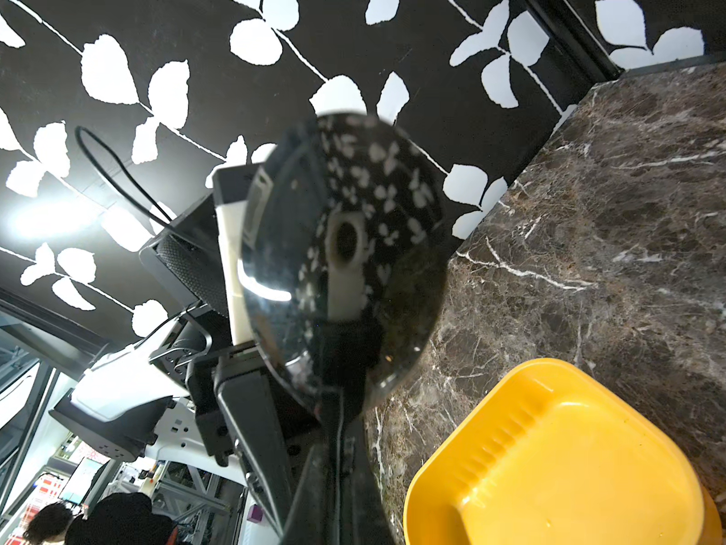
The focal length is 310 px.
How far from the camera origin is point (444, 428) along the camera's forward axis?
45.0cm

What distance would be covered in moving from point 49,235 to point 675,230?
95.5cm

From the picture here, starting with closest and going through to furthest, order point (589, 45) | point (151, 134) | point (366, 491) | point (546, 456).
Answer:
point (366, 491) < point (546, 456) < point (151, 134) < point (589, 45)

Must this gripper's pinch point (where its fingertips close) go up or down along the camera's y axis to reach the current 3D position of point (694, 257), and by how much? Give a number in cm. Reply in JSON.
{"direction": "up", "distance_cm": 6.5}

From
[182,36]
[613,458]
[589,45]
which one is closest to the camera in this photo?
[613,458]

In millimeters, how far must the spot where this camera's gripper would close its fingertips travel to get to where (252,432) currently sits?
54

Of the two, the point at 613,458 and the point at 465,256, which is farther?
the point at 465,256

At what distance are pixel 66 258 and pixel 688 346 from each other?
36.45 inches

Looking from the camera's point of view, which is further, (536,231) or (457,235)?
(457,235)

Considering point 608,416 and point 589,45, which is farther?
point 589,45

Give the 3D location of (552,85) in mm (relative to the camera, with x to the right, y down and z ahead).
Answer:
(327, -305, 578)

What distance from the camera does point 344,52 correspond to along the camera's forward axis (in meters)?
0.503

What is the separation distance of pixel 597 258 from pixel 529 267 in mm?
86

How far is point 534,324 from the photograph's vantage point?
16.64 inches

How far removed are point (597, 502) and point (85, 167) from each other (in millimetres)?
823

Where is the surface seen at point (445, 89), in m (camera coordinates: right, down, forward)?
(0.139, -0.294, 0.551)

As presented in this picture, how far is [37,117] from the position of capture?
0.468 m

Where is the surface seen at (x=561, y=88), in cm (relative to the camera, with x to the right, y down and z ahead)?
(34.3, -30.0, 58.1)

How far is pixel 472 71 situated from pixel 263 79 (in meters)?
0.354

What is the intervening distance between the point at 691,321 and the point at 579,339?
0.088m

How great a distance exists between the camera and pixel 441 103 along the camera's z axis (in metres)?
0.558

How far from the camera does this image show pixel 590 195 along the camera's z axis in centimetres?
45.7

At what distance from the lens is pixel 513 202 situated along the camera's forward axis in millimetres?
581

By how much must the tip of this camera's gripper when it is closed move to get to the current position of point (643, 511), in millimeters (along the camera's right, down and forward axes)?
(226, 122, 164)

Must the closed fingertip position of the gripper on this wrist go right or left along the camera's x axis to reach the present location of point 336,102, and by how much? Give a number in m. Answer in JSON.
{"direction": "left", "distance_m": 0.039}

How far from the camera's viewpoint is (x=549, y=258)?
0.458 m

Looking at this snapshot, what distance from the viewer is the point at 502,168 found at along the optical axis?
0.617 meters
